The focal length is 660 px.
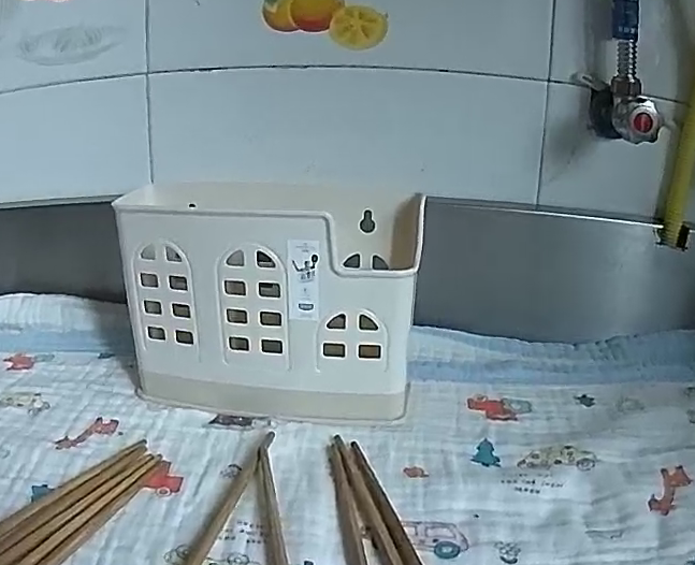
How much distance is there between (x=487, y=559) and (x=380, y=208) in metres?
0.233

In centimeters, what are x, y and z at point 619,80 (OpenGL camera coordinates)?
(21.0, 16.7, -47.7)

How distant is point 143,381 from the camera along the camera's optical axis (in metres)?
0.455

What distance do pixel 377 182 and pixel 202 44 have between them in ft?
0.620

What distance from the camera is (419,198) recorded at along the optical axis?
420 mm

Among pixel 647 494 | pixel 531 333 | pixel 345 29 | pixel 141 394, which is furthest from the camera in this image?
pixel 531 333

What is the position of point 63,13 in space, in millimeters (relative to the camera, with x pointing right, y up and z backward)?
(-245, 247, -514)

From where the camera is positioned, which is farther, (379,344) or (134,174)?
(134,174)

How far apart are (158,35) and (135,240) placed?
0.705 feet

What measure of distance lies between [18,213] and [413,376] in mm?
379

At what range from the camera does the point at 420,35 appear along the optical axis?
51.3cm

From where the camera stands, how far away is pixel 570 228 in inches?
20.86

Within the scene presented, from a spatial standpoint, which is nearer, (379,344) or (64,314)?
(379,344)

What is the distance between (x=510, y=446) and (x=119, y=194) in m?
0.396

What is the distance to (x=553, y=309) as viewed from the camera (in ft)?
1.819

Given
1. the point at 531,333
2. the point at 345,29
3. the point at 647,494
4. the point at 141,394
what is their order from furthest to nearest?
the point at 531,333 → the point at 345,29 → the point at 141,394 → the point at 647,494

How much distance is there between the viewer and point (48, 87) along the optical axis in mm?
537

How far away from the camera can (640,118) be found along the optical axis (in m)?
0.450

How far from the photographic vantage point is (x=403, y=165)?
55.0 centimetres

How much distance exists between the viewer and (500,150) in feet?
1.774

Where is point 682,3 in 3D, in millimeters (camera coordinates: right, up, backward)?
(279, 251, -481)

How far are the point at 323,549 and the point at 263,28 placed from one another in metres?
0.404
